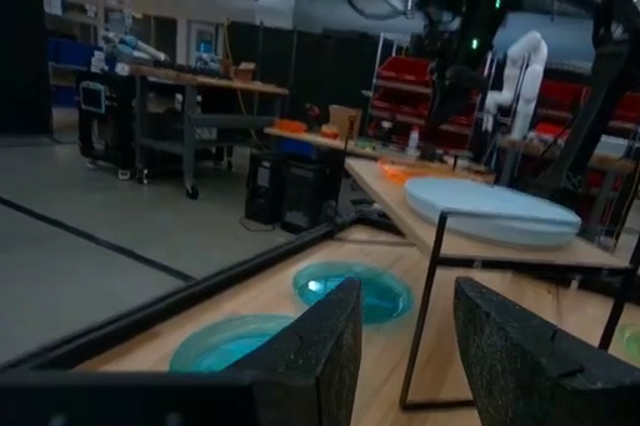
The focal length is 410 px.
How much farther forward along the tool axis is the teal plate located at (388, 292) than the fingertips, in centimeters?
38.8 centimetres
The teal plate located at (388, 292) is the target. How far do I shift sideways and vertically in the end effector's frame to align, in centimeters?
0.2 centimetres right / 21.2 centimetres down
